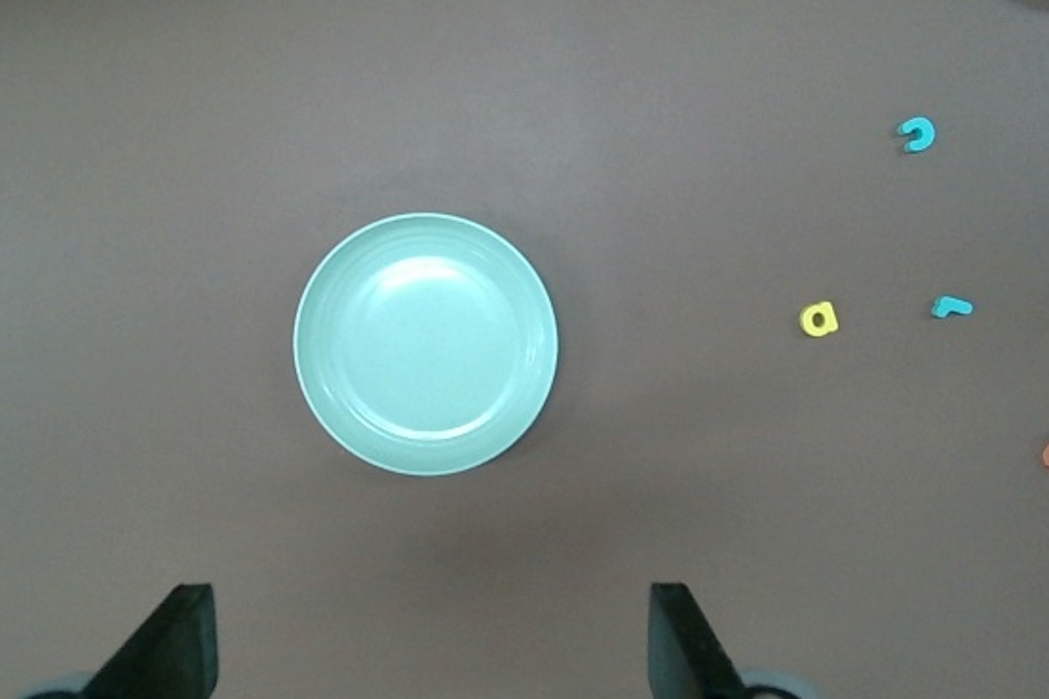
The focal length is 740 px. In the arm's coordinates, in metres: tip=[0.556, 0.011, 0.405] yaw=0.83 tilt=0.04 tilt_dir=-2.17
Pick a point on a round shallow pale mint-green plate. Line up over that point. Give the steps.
Round shallow pale mint-green plate: at (422, 344)
Spot straight below the gripper: (491, 353)
Gap right in the picture ≈ -0.052 m
Gap up in the picture ≈ 0.007 m
Picture right, in the arm's axes = (cos(yaw), sin(yaw)) = (cos(0.83), sin(0.83)) = (0.675, 0.738)
Picture up, in the arm's axes = (-sin(yaw), cos(yaw)) = (-0.738, 0.675)
Move = gap right * picture right + gap up * picture up = -0.052 * (0.675, 0.738) + 0.007 * (-0.738, 0.675) = (-0.040, -0.034) m
New position = tip + move = (0.556, 0.011) + (-0.040, -0.034) = (0.516, -0.023) m
Distance to move = sqrt((-0.040)^2 + (-0.034)^2) = 0.052 m
Lined up before the move (within 0.02 m)? 0.052 >= 0.02, so no
